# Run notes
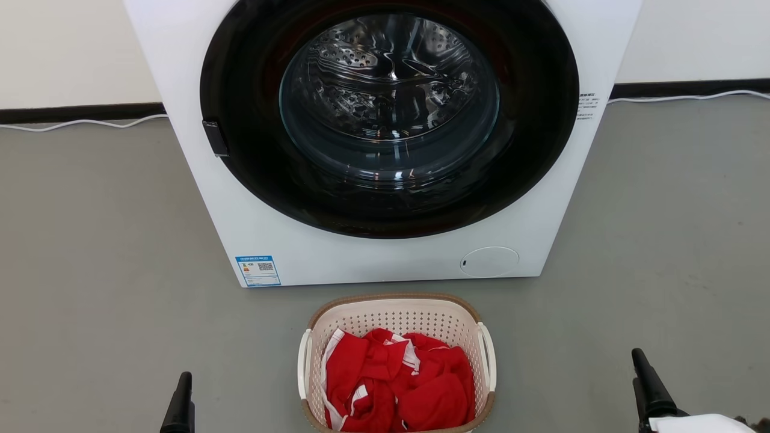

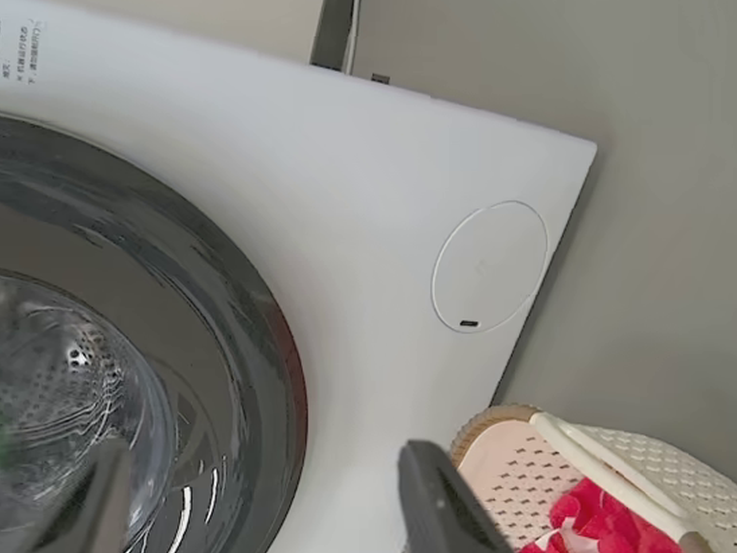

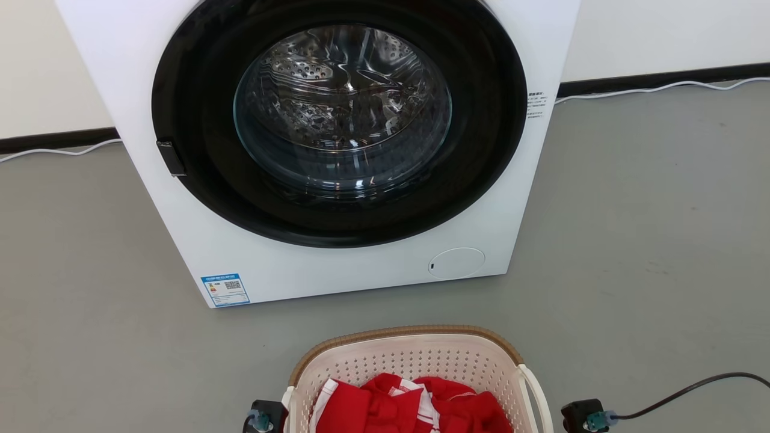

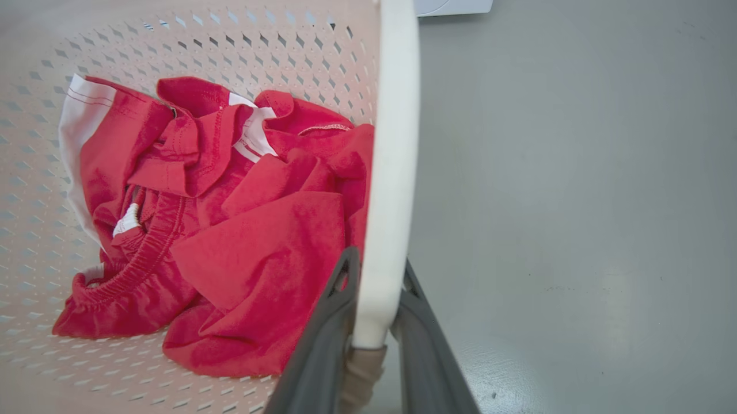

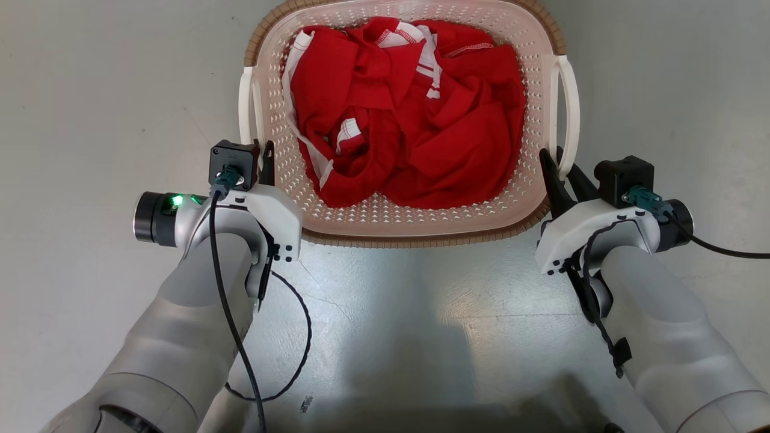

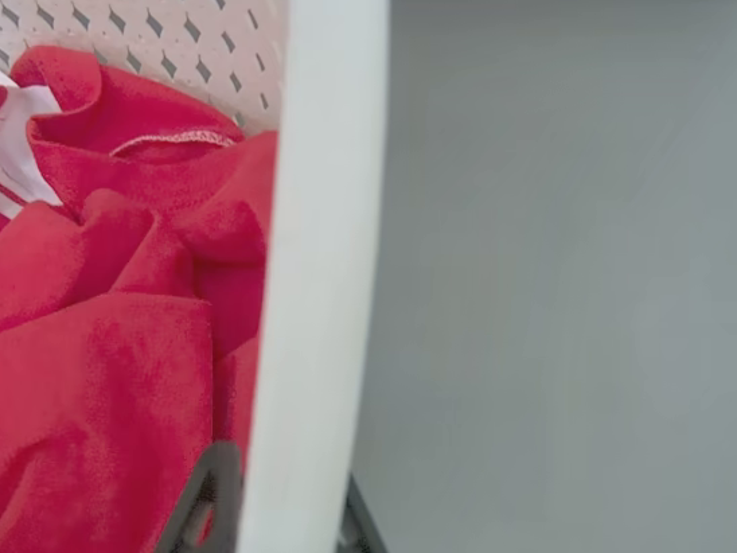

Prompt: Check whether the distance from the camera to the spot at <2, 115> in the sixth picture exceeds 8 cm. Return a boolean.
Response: True

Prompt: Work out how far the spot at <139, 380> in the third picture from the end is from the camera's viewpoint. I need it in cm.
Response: It's about 15.5 cm away.

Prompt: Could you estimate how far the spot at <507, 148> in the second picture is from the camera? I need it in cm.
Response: 48.2 cm from the camera.

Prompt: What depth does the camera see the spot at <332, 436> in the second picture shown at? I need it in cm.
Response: Approximately 51.4 cm.

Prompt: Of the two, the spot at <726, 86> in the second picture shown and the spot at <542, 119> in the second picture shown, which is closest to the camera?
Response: The spot at <726, 86> in the second picture shown is the nearer one.

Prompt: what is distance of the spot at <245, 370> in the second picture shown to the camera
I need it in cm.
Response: Its depth is about 43.6 cm.

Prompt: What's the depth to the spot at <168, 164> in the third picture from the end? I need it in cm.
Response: 16.9 cm from the camera.

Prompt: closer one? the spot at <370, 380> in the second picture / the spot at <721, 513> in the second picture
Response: The spot at <721, 513> in the second picture is in front.

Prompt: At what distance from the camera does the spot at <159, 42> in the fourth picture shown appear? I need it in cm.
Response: I'd estimate 16.1 cm.

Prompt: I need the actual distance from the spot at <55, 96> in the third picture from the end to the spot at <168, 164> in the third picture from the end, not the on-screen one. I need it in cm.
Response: I'd say 10.3 cm.

